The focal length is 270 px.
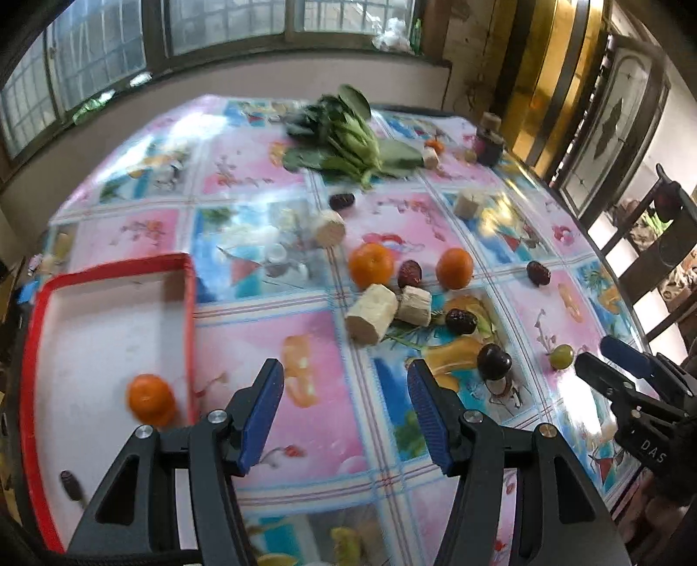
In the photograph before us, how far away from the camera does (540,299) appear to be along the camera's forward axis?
22.1cm

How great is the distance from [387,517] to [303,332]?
0.140m

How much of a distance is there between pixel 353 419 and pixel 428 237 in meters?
0.183

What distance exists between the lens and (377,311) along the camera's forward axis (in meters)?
0.173

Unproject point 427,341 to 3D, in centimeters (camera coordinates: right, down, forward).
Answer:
(6.0, 3.5, 19.1)

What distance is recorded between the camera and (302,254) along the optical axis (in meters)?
0.227

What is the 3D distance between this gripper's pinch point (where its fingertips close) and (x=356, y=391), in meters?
0.048

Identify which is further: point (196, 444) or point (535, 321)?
point (535, 321)

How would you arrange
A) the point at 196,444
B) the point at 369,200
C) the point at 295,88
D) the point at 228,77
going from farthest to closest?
the point at 295,88
the point at 228,77
the point at 369,200
the point at 196,444

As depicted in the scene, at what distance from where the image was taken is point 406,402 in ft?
0.543

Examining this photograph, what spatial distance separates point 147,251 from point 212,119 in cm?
24.3

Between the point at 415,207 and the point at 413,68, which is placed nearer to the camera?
the point at 415,207

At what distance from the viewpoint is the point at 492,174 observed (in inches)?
13.97

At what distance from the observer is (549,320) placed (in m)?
0.208

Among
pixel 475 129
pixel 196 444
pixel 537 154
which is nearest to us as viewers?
pixel 196 444

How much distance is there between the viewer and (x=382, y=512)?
4.84 inches

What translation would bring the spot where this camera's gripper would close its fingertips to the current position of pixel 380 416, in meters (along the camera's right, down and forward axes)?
(0.023, 0.044, 0.029)

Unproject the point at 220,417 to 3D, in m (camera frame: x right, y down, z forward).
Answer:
(-0.039, 0.039, 0.071)

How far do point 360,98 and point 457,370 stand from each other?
0.417 metres

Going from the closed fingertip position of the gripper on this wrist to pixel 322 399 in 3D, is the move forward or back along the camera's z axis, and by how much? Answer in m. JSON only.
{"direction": "forward", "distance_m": 0.033}

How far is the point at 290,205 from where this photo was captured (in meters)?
0.264

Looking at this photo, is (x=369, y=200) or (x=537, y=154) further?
(x=537, y=154)

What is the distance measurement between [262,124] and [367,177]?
19.6cm

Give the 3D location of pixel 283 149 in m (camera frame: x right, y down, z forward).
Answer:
(-0.083, -0.194, 0.316)

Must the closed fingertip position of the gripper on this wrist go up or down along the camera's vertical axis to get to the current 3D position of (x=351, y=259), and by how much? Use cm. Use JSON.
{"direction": "up", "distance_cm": 6.1}

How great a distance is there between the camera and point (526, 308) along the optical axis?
0.214 m

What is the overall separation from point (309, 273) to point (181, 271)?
0.113m
